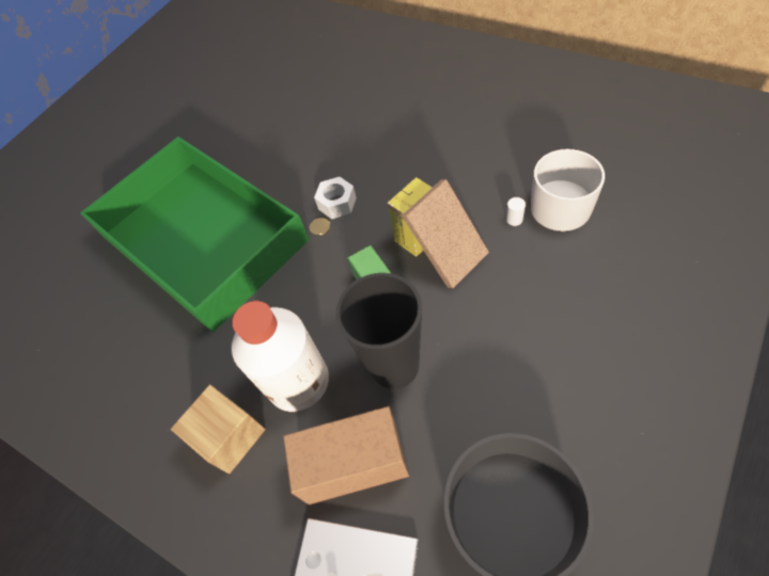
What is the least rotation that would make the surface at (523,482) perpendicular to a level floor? around 90°
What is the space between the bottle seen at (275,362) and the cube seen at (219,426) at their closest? around 0.02 m
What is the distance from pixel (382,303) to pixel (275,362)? around 0.10 m
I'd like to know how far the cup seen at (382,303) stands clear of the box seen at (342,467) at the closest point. around 0.03 m
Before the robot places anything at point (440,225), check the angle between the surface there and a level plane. around 53°
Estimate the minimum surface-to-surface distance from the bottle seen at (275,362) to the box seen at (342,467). around 0.04 m
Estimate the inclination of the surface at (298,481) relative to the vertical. around 90°
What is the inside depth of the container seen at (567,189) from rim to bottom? around 0.04 m
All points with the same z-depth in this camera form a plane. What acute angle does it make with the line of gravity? around 58°
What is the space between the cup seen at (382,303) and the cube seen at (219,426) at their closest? around 0.10 m
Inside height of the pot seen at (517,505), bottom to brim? around 0.04 m
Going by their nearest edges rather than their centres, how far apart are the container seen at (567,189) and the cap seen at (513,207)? around 0.01 m
